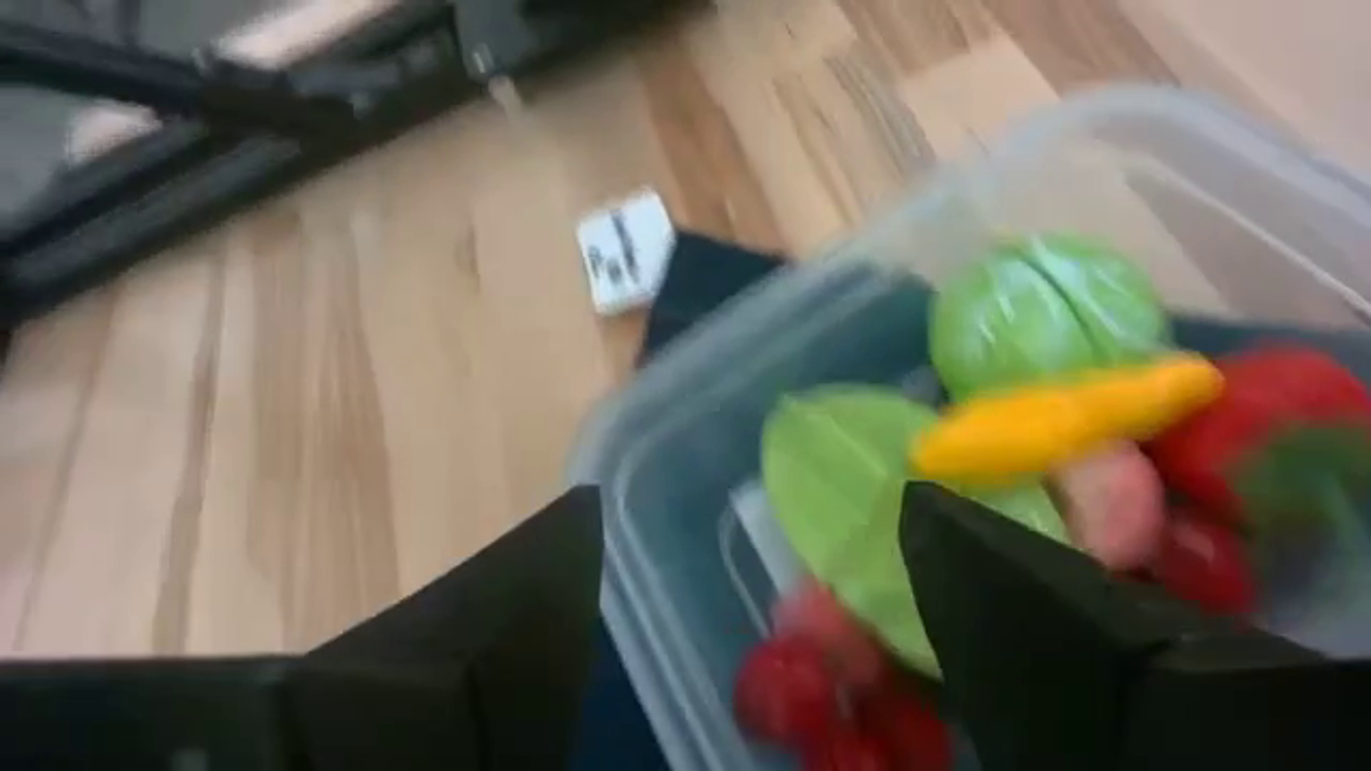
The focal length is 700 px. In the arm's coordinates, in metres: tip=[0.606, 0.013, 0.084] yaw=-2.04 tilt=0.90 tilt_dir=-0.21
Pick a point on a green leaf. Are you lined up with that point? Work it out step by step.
Green leaf: pixel (845, 504)
Spot straight below the gripper: (808, 585)
Error right in the image ≈ 0.010 m
Error up in the image ≈ 0.015 m
Image right, in the arm's axes = (cos(yaw), sin(yaw)) = (cos(-2.04), sin(-2.04)) = (-0.452, -0.892)
Image up, in the arm's axes = (-sin(yaw), cos(yaw)) = (0.892, -0.452)
Move = error right × image right + error up × image up = 0.010 × (-0.452, -0.892) + 0.015 × (0.892, -0.452) = (0.009, -0.016) m
Target = tip + move = (0.606, 0.013) + (0.009, -0.016) = (0.615, -0.003) m
Distance to move = √(0.009² + (-0.016)²) = 0.018 m
Lined up (within 0.02 m)? 0.018 < 0.02, so yes
